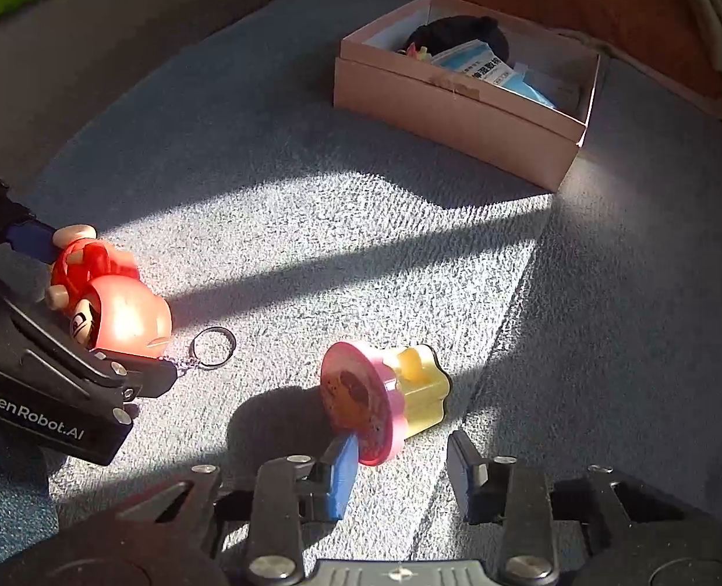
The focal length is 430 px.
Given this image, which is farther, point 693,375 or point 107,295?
point 693,375

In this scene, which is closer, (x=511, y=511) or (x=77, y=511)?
(x=511, y=511)

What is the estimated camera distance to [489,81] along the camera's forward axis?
30.1 centimetres

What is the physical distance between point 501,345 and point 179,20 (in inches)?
35.41

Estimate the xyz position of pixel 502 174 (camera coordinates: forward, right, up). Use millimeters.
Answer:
(320, 108, 95)

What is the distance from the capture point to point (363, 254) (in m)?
0.27

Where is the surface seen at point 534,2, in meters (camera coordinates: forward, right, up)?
(0.541, 0.258, 0.475)

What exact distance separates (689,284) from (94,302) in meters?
0.38

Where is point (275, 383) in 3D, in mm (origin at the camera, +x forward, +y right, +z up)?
(215, -44, -45)

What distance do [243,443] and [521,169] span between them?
0.27m

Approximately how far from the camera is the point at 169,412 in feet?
0.66

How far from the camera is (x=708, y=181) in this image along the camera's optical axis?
355 millimetres

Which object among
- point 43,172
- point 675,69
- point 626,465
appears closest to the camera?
point 626,465

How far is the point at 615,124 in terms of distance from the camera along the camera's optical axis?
0.39m

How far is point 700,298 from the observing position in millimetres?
259

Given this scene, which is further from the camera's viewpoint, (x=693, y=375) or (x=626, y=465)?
(x=693, y=375)

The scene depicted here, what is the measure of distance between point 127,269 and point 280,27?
402 millimetres

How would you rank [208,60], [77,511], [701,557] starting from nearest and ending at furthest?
1. [701,557]
2. [77,511]
3. [208,60]

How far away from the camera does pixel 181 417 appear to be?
0.20m

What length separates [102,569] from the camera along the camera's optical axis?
47 mm

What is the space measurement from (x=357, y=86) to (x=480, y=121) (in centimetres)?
10.3

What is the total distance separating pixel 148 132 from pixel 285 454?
29.0 centimetres

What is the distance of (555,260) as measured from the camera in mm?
270
